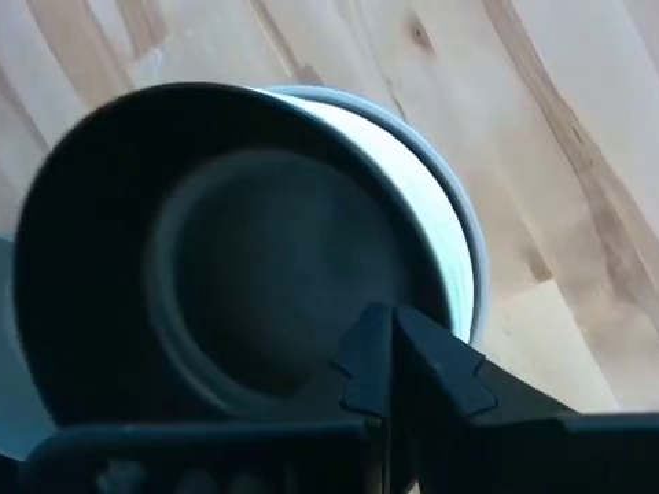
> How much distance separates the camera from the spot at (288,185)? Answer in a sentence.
Measured from the camera, the spot at (288,185) is 6.7 in away.
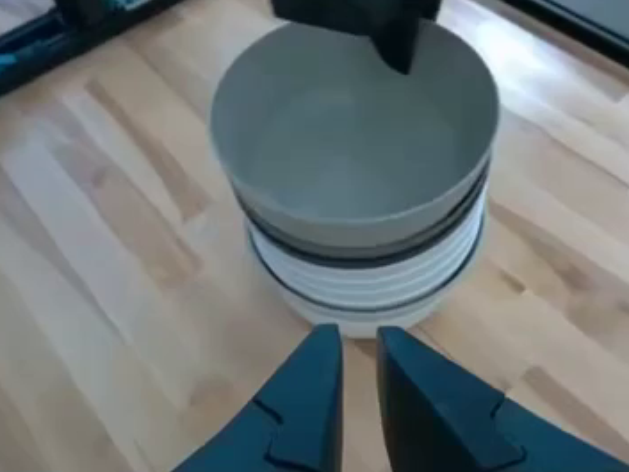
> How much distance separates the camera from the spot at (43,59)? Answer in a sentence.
Measured from the camera, the spot at (43,59) is 25.2 in away.
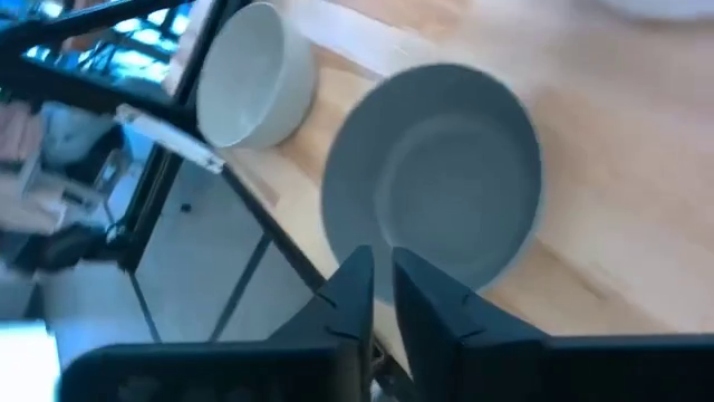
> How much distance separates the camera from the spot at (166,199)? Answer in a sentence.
Measured from the camera, the spot at (166,199) is 24.0 in away.
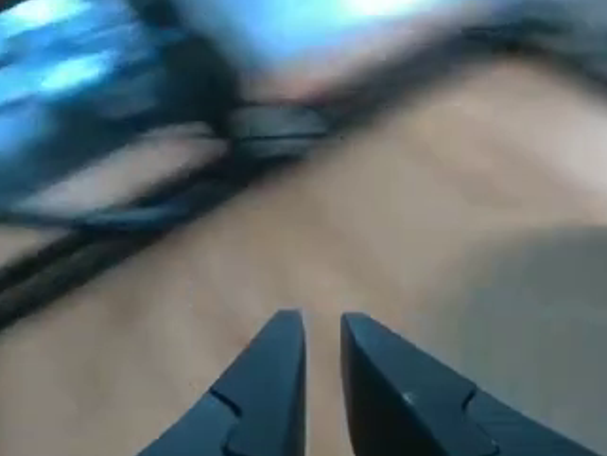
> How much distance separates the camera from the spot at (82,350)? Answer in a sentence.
Measured from the camera, the spot at (82,350) is 23.0 in away.
